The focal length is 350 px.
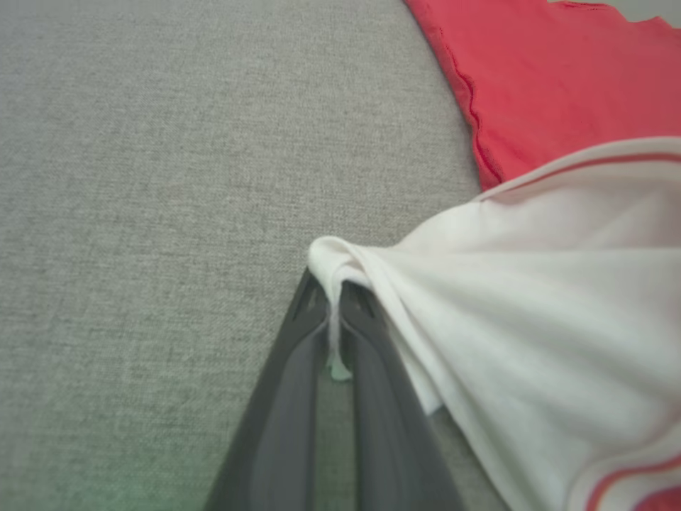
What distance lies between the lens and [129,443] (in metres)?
0.081

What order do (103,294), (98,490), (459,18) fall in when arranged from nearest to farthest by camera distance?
(98,490), (103,294), (459,18)

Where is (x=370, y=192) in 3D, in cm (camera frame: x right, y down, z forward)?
(1.1, -2.4, 12.8)

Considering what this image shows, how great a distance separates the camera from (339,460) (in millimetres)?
87

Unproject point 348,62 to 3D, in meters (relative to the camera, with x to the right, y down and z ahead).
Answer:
(0.004, -0.100, 0.174)

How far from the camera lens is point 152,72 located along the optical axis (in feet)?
0.498

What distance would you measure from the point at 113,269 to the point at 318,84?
0.120 meters

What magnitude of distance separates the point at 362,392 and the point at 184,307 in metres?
0.060

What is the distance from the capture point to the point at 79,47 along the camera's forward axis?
158 mm

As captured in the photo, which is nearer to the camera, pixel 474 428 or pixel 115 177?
pixel 474 428

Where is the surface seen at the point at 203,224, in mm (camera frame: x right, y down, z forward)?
(-46, -10, 112)

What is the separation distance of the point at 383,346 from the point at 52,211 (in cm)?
11.7

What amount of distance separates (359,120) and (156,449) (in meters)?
0.137

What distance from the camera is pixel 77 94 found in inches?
5.44

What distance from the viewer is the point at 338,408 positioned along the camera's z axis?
9.1 cm

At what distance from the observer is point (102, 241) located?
10.5 centimetres

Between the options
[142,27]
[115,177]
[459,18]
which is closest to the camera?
[115,177]

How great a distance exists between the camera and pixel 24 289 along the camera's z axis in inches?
3.70

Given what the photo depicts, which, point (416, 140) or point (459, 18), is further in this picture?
point (459, 18)

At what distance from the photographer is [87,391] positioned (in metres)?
0.085

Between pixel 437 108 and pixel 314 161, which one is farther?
pixel 437 108

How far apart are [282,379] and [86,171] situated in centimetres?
11.2

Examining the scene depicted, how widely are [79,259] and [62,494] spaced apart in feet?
0.206
